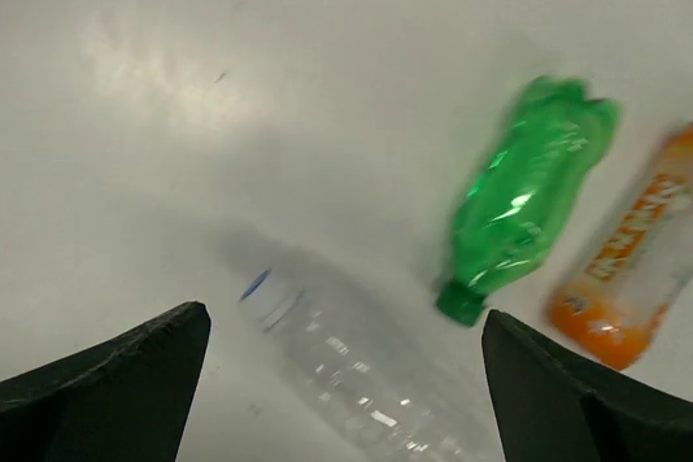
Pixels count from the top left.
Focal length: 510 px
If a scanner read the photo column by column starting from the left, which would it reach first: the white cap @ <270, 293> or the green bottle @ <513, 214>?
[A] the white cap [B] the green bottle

A

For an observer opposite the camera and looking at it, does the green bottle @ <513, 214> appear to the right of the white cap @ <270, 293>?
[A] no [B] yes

A

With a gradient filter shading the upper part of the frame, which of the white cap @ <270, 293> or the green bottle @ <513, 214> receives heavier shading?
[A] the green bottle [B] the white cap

A

